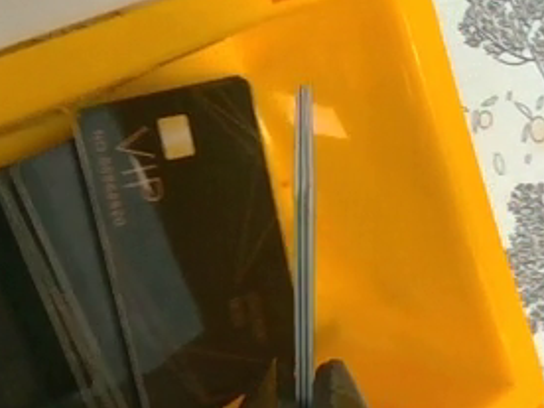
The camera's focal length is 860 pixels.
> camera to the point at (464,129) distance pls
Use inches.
Somewhere near 7.5 inches.
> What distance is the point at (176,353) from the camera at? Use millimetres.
I'd say 233 millimetres.
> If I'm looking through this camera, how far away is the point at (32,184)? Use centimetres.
21.4 centimetres.
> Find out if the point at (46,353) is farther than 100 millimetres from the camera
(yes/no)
yes
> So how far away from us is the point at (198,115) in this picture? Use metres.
Maybe 0.237 metres.
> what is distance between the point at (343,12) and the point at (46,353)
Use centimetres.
About 11.1 centimetres apart.
